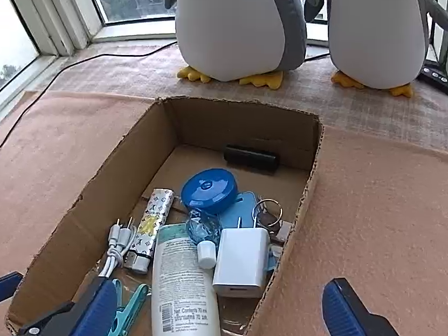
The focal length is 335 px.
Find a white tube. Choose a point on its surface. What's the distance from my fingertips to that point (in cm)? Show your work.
Where the fingertips would meet: pixel (221, 285), depth ≈ 12.9 cm
White tube: pixel (185, 305), depth ≈ 21.6 cm
Ahead = object depth - fingertip depth = 21.6 - 12.9 = 8.7 cm
Right of the fingertips ≈ -2.4 cm
Down from the fingertips ≈ 3.9 cm
Distance = √(ahead² + right² + down²) = √(8.7² + (-2.4)² + 3.9²) = 9.8 cm
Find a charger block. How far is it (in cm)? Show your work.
Location: (241, 264)
Opposite edges: (216, 258), (267, 263)
Apparent size = √((267 - 216)² + (263 - 258)²) = 51 px
Physical size ≈ 3.6 cm
Distance = focal length × physical size / apparent size = 335 × 3.6 / 51 = 23.6 cm
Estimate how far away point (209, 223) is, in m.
0.265
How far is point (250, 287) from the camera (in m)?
0.217
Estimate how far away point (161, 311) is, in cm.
21.7
